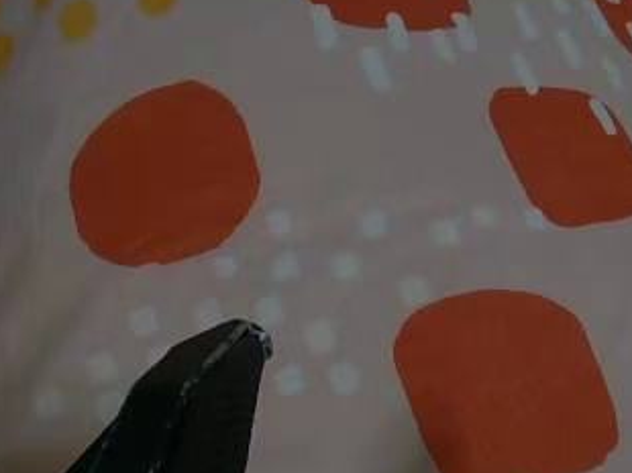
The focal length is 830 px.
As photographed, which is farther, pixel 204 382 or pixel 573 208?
pixel 573 208

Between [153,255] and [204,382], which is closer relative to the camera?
[204,382]

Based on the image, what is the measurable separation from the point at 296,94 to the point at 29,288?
0.090m

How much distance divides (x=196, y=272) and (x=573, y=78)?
0.457ft

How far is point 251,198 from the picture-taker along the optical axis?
0.230 meters

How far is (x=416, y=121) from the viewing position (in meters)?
0.246

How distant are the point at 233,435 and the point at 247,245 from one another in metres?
0.125

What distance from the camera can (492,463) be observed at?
19.4 cm

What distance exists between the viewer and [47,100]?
0.259 m

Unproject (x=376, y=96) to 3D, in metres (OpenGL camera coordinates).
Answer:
(0.018, 0.042, -0.249)

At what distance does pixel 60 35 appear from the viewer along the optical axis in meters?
0.268

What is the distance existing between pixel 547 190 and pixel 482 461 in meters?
0.086

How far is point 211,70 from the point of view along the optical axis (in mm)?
251

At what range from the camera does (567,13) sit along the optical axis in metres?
0.286

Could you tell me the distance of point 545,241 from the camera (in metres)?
0.229

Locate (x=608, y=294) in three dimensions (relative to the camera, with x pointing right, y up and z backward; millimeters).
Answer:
(81, -16, -222)

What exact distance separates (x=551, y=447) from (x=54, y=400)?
0.123 metres

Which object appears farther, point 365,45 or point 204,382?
point 365,45

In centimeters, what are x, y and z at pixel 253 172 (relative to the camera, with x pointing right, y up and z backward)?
(-1.6, 1.7, -23.4)

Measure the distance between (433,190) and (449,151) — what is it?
16 mm

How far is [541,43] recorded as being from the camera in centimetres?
27.4
